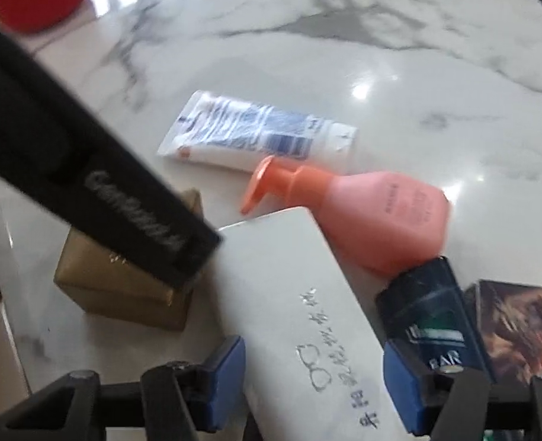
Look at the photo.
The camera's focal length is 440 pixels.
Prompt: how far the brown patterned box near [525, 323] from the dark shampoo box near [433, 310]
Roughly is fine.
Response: Somewhere around 6 cm.

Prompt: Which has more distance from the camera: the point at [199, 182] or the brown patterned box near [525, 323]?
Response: The farther one is the point at [199, 182].

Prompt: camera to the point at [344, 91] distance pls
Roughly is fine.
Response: It's 31 cm away.

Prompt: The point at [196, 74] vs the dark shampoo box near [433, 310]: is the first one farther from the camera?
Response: Yes.

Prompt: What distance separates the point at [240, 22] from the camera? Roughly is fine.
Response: Estimated at 34 cm.

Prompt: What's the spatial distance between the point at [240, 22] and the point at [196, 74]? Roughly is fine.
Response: approx 7 cm

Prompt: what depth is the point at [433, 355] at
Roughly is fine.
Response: Around 18 cm.

